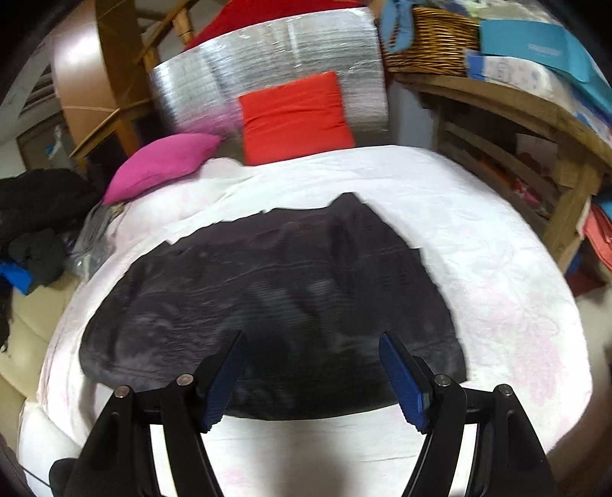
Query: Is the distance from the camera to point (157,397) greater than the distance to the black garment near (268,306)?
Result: No.
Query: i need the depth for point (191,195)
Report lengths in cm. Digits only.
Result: 61.2
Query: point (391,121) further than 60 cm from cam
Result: Yes.
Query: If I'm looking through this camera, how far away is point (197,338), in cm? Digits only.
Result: 21.3
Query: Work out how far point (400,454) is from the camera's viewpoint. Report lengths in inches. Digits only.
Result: 6.4
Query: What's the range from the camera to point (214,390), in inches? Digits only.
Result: 2.8
